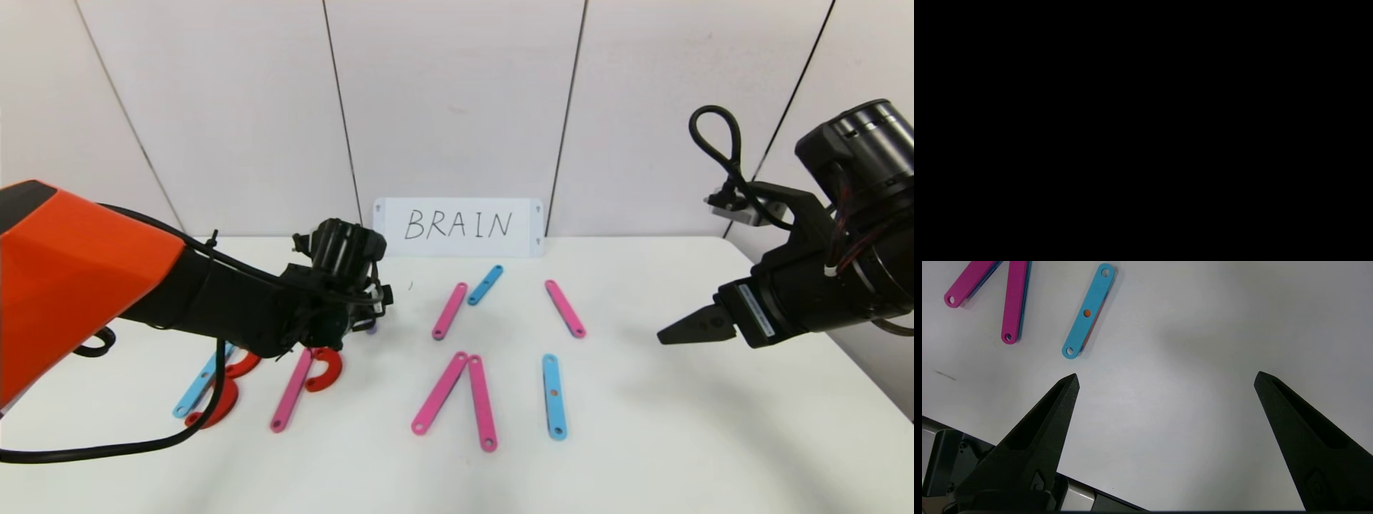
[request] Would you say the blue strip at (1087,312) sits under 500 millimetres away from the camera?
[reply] Yes.
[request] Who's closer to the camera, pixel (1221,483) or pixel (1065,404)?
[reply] pixel (1065,404)
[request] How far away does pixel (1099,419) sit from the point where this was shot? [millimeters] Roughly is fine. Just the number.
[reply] 307
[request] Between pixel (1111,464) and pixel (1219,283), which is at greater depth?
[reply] pixel (1111,464)
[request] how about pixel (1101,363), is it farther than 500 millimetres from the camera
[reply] No.
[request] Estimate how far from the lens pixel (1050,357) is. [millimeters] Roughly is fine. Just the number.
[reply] 299
